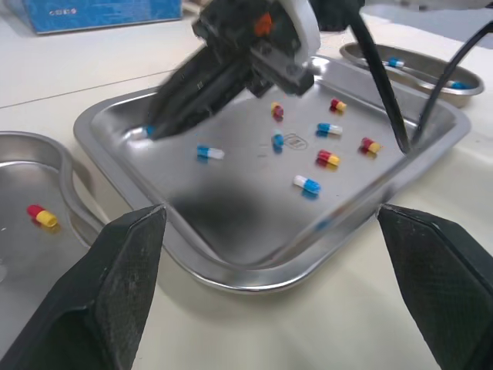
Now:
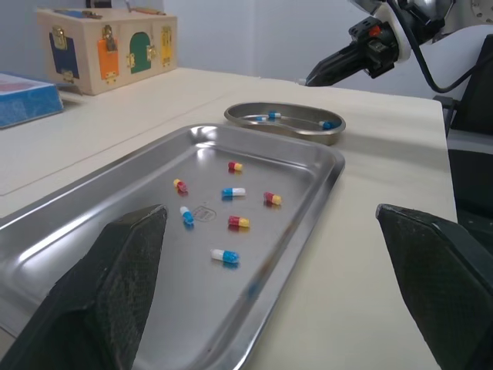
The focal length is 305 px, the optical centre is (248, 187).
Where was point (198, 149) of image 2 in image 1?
hidden
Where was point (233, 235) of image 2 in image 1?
[319, 168]
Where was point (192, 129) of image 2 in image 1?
hidden
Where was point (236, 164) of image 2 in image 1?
[340, 103]
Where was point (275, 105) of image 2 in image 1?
[400, 51]
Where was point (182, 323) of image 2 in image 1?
[251, 229]
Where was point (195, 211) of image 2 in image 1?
[286, 137]
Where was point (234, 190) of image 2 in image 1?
[331, 126]
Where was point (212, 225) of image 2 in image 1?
[300, 154]
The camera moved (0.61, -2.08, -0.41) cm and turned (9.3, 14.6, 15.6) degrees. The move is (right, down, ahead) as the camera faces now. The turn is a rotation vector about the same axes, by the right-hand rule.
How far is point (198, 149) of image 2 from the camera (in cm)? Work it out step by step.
Match in image 1: hidden, so can't triangulate
Depth by eye: about 38.8 cm
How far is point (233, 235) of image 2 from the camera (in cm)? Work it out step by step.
Match in image 1: (319, 168)
Lens distortion: small
Corrected for the turn = (319, 168) rotated by (-9.3, -14.6, -15.6) degrees = (240, 210)
Shift in y = 210 - 235 = -25 px
Pixels from centre = 210 - 187 = 23 px
Depth = (focal length * move down - pixels from centre * move ahead) / shift = (305 * (-2.08) - 23 * (-0.41)) / (-25) = (-634.4 - (-9.43)) / (-25) = -624.97 / (-25) = 25.0 cm
